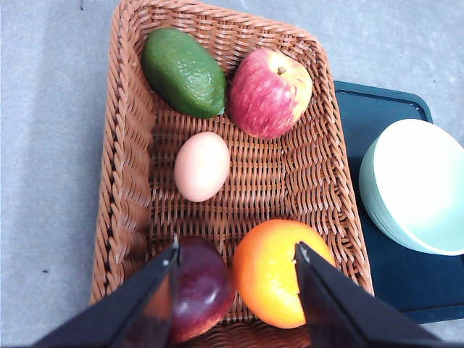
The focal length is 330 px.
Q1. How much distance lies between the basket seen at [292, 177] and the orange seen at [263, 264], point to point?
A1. 114 mm

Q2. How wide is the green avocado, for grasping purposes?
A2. 54 mm

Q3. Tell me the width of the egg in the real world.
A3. 44 mm

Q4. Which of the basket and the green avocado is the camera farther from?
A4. the basket

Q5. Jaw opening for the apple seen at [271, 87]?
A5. 67 mm

